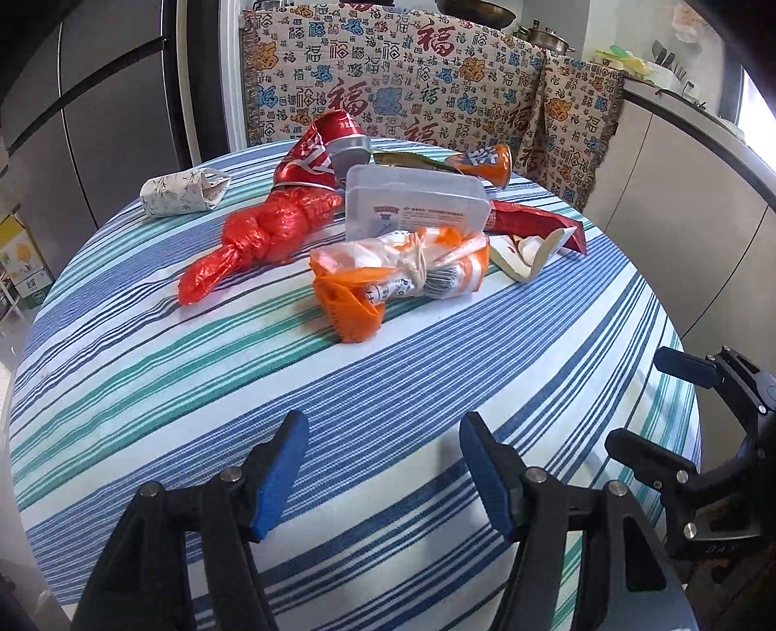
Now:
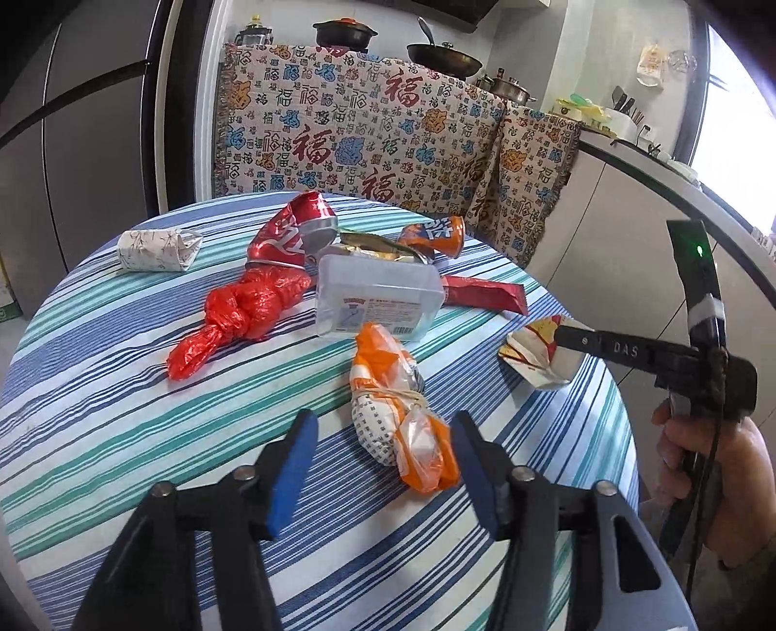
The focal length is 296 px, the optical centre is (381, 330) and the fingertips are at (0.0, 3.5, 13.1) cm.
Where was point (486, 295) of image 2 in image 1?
[538, 224]
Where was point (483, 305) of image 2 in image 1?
[535, 234]
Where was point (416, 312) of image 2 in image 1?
[458, 225]
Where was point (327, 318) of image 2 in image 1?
[358, 236]
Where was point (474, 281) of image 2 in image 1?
[524, 207]
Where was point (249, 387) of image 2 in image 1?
[267, 310]
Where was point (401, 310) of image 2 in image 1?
[441, 222]
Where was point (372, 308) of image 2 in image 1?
[407, 220]
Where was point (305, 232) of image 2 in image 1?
[334, 152]
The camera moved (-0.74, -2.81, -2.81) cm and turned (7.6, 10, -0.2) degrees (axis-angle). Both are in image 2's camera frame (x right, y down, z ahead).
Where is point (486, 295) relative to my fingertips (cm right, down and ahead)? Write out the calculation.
Same point in image 1: (538, 224)
Lens distortion: too large to triangulate
Depth: about 28.1 cm
Right of the camera: about 10.5 cm
Down from the camera: about -3.5 cm
From the fingertips = (right, down, depth) - fingertips = (10.5, -3.5, 28.1) - (0.0, 3.5, 13.1) = (10.5, -7.0, 15.0) cm
Is that point where the fingertips would close? no
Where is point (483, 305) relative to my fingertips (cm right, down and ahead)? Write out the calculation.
Same point in image 1: (535, 234)
Lens distortion: too large to triangulate
Depth: about 28.7 cm
Right of the camera: about 10.3 cm
Down from the camera: about -2.6 cm
From the fingertips = (right, down, depth) - fingertips = (10.3, -2.6, 28.7) - (0.0, 3.5, 13.1) = (10.3, -6.1, 15.6) cm
Is that point where the fingertips would close? no
